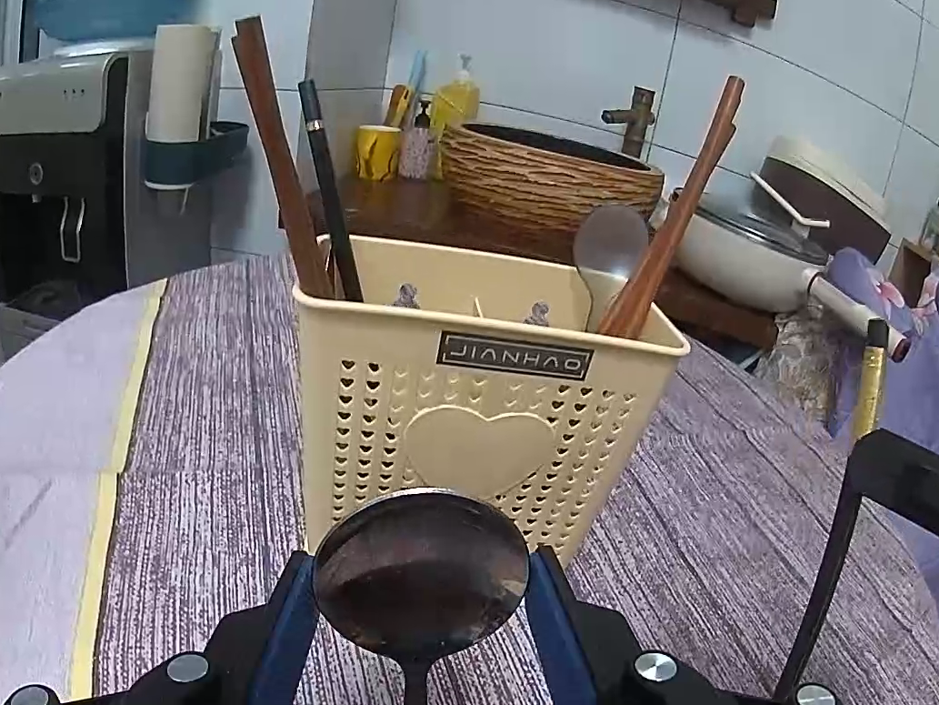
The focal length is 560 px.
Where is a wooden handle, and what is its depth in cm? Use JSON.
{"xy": [252, 57], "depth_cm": 12.1}
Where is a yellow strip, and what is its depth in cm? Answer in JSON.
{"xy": [85, 636], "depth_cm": 20.8}
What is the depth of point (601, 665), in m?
0.08
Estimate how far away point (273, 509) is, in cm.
29.5
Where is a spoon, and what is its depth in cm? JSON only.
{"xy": [611, 242], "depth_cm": 21.9}
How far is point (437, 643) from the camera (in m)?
0.11
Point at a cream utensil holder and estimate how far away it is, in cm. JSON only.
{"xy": [439, 381], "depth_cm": 18.6}
